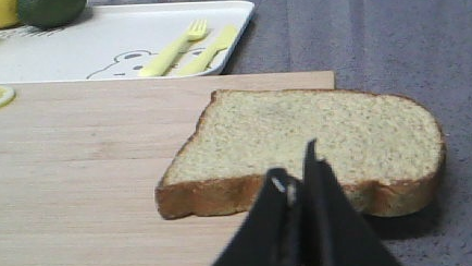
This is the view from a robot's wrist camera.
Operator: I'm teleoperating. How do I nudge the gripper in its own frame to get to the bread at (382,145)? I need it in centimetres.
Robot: 4.5 cm right / 7.1 cm down / 15.2 cm forward
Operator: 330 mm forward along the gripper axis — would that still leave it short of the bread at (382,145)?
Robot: no
